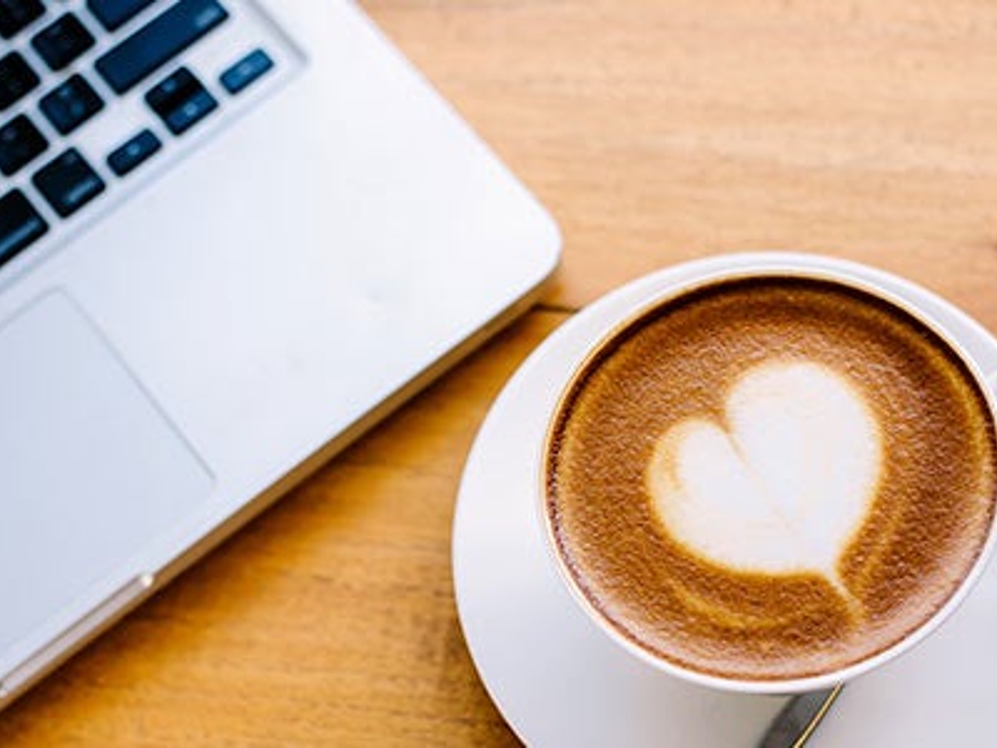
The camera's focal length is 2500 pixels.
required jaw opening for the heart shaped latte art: 5.4 centimeters
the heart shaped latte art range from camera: 58.1 centimeters
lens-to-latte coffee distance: 58.1 centimeters
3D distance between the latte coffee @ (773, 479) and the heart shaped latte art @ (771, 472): 0.2 centimeters
